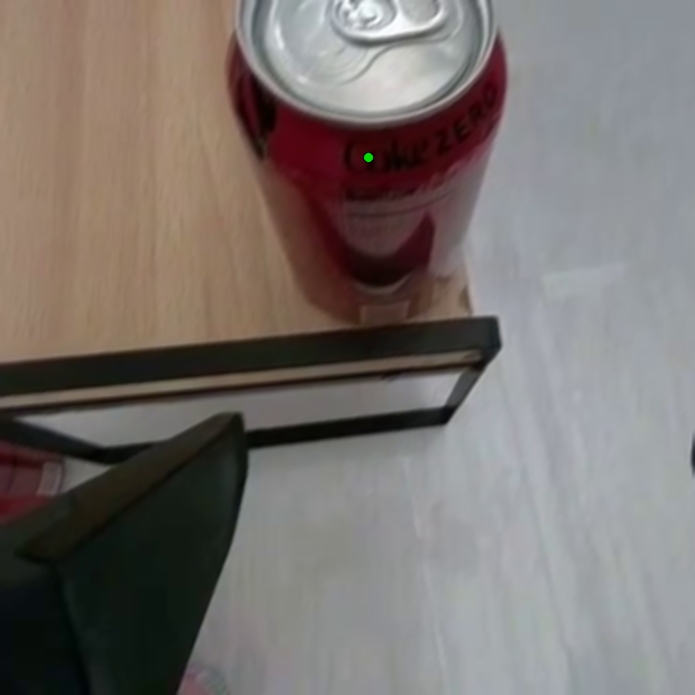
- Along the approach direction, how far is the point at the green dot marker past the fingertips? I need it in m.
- 0.042 m.
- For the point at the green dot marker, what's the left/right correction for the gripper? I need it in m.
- Left by 0.021 m.
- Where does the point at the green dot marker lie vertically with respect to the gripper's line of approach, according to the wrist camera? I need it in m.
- Up by 0.047 m.
